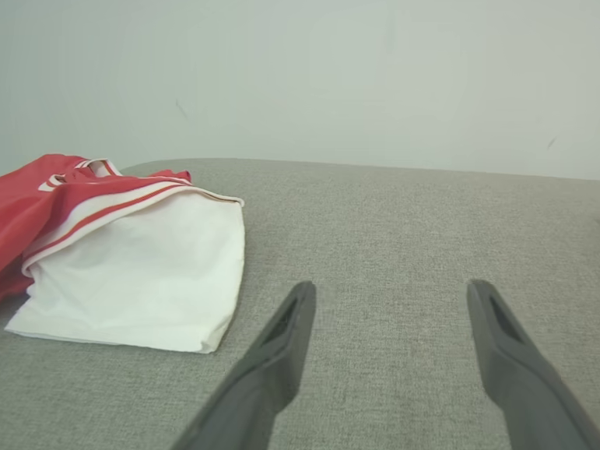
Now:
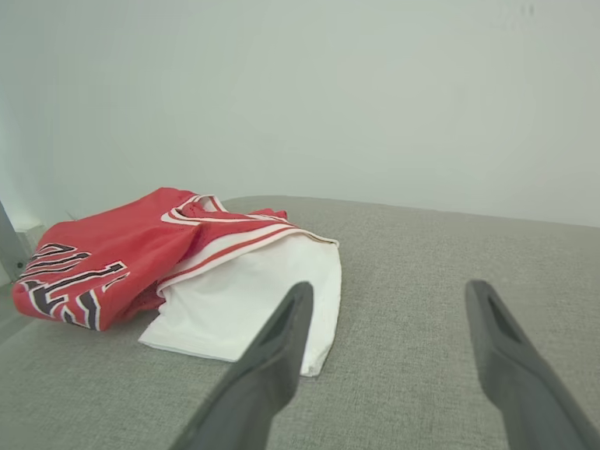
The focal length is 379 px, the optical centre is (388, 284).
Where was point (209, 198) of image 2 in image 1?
[102, 163]
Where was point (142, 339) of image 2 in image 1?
[10, 327]
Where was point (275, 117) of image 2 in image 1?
[186, 70]
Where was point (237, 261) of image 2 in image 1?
[113, 227]
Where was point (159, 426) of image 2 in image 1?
[25, 426]
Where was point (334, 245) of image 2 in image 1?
[237, 204]
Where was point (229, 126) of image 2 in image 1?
[135, 83]
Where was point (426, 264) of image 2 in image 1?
[349, 220]
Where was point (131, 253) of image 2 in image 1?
out of view
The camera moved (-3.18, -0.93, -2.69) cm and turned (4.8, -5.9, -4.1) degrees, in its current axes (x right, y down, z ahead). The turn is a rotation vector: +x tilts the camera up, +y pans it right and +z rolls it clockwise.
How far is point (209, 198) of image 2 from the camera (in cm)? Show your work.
In image 1: (102, 163)
Lens distortion: too large to triangulate
Depth ≈ 43.2 cm
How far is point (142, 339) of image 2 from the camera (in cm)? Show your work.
In image 1: (10, 327)
Lens distortion: too large to triangulate
Depth ≈ 26.0 cm
